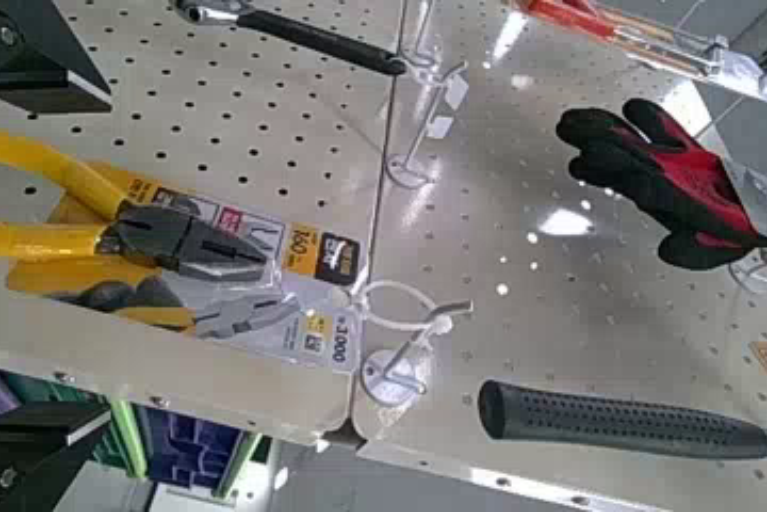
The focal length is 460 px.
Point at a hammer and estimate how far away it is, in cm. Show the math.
Position in the image: (618, 417)
Edges: (623, 448), (629, 401)
Size in pixels = √((629 - 623)² + (448 - 401)²) = 47 px
Physical size ≈ 2.1 cm
Distance = focal length × physical size / size in pixels = 460 × 2.1 / 47 = 20.6 cm
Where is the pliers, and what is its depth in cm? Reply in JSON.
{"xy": [171, 237], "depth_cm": 18.1}
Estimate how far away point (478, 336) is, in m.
0.299
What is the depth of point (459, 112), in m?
0.433
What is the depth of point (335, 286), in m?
0.203
